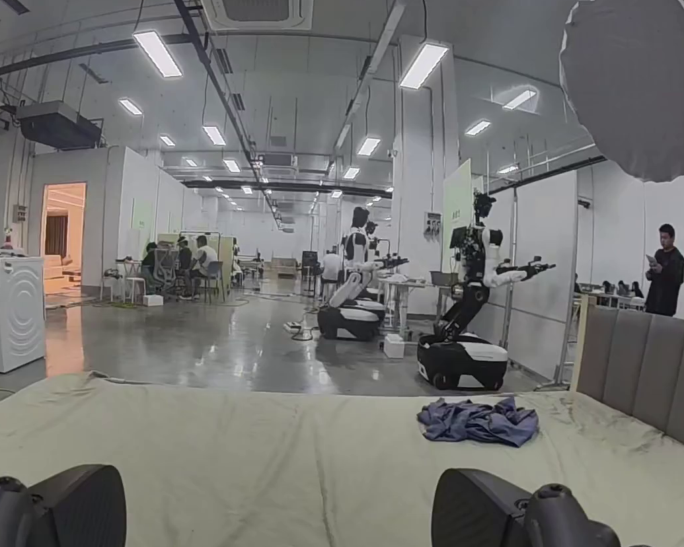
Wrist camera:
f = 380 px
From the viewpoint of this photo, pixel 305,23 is 325.1 cm away.
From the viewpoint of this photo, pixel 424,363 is 288.0 cm away.
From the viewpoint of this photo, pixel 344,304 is 459.3 cm away.
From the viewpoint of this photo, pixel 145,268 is 620.8 cm away.
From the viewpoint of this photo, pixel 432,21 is 551.8 cm away.
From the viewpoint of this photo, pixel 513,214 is 367.3 cm away.
